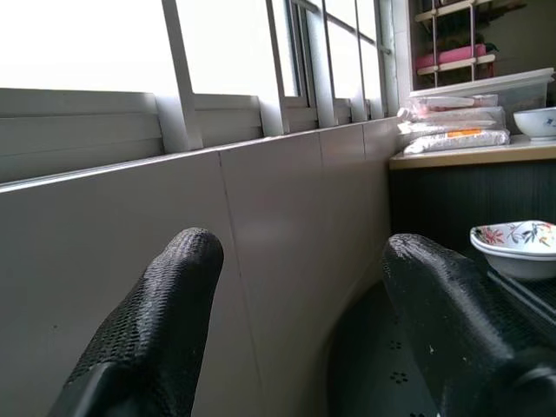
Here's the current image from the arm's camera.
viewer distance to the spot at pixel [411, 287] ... 0.085 meters.
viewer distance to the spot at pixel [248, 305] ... 0.298 meters.
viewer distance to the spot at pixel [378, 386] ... 0.347 meters.
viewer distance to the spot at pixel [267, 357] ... 0.324 meters.
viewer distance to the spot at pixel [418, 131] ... 0.833 meters.
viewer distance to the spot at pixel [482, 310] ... 0.063 meters.
